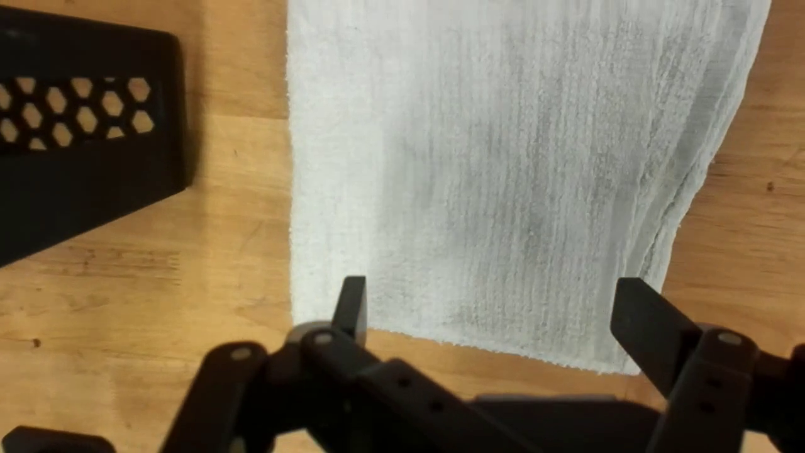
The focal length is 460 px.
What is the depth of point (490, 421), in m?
0.08
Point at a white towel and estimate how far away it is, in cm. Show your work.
Position in the image: (510, 123)
Opposite edges: (293, 186), (700, 186)
Apparent size = 700 − 293 = 407 px
Physical size ≈ 19.9 cm
Distance = focal length × physical size / apparent size = 460 × 19.9 / 407 = 22.5 cm
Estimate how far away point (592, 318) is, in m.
0.25
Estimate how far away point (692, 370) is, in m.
0.10
